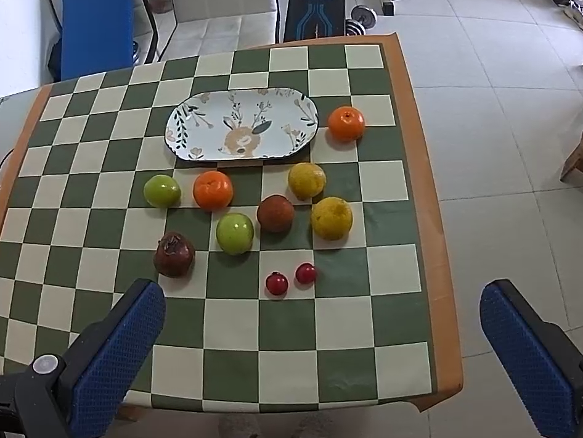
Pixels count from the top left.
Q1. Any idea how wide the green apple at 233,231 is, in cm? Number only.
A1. 5.4

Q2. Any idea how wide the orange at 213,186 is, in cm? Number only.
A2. 6.3

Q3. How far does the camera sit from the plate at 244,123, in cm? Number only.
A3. 66.3

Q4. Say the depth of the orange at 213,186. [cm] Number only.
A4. 55.3

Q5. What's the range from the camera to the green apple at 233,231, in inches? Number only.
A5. 20.5

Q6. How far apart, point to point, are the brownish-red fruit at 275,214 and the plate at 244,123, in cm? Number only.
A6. 20.9

